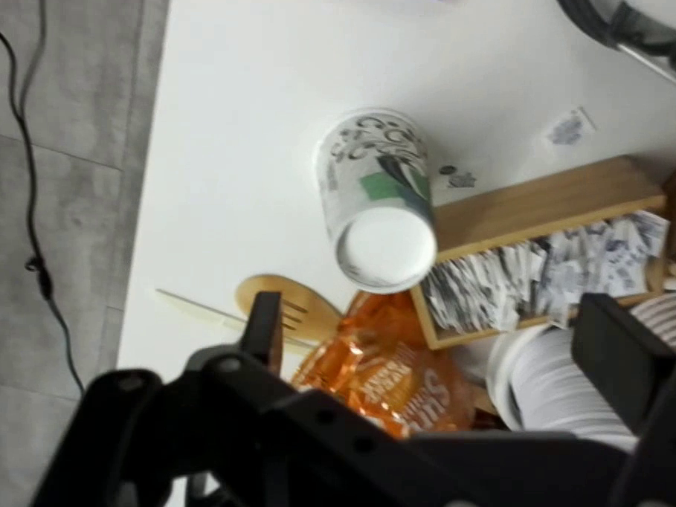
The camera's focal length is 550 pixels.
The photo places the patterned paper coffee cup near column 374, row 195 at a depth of 31 cm.
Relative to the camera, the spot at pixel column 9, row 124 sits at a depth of 121 cm.
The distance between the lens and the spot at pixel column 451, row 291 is 41 cm.
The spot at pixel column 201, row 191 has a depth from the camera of 42 cm.
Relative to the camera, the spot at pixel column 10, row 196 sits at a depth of 131 cm.
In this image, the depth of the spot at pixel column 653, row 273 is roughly 38 cm.
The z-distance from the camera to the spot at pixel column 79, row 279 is 146 cm.
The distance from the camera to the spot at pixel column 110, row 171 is 130 cm.
